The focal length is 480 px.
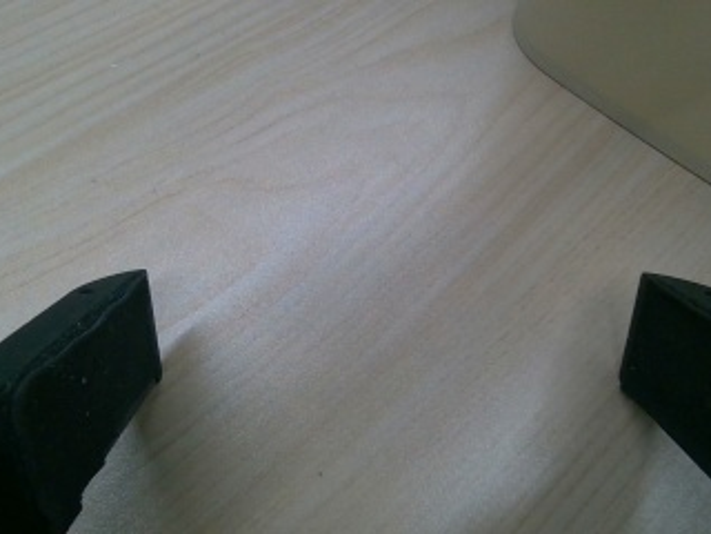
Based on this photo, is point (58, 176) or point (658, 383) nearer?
point (658, 383)

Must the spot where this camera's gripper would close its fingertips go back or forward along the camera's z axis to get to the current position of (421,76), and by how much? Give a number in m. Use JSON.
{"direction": "forward", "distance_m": 0.037}

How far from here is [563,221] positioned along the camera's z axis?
13.1 cm

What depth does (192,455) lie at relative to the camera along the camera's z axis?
0.104 meters

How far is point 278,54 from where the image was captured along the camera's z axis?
5.99 inches

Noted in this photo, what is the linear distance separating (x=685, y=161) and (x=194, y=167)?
0.141 metres

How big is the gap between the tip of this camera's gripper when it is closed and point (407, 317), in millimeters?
8

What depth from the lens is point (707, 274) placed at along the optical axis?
0.417 ft

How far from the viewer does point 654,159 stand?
142 mm

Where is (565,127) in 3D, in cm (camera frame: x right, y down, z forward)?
(6.3, -4.2, 14.5)

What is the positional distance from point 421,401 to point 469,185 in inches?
2.41

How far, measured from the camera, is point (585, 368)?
0.115 metres

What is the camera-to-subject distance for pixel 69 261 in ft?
0.398

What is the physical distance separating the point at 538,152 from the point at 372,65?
5.8 centimetres

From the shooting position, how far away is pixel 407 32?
159 millimetres

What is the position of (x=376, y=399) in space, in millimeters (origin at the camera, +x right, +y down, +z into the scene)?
(5, 30, 110)

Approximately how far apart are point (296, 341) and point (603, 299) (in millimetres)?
78

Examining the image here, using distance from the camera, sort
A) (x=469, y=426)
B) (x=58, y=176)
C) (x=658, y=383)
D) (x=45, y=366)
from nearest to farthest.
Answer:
1. (x=45, y=366)
2. (x=658, y=383)
3. (x=469, y=426)
4. (x=58, y=176)

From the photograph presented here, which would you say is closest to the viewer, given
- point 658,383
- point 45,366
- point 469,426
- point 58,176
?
point 45,366

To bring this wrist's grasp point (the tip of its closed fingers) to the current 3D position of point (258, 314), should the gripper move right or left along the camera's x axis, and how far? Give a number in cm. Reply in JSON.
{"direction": "left", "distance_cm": 3.2}

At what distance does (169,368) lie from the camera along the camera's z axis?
0.365 ft

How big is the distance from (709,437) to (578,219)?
0.068m

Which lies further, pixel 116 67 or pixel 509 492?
pixel 116 67

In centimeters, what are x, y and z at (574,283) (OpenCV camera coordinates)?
(5.6, 0.4, 12.4)

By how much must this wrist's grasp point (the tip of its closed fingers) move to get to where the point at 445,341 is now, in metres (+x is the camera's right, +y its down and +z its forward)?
(0.013, 0.010, 0.002)

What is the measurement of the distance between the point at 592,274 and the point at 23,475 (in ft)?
0.406
